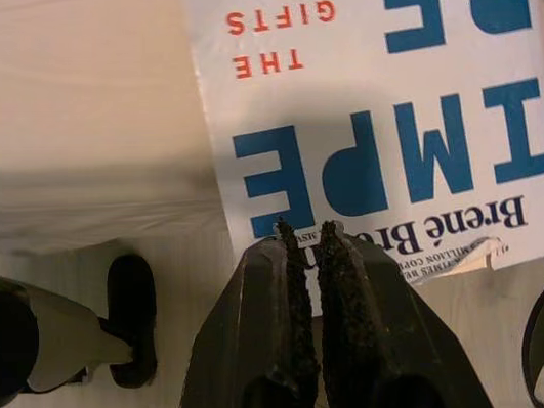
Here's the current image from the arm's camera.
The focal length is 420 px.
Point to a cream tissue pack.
No cream tissue pack in view.

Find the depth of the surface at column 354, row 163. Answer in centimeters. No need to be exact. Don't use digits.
Sixteen centimetres.

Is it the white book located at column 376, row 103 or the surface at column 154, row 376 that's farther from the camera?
The surface at column 154, row 376.

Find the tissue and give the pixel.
Tissue not visible.

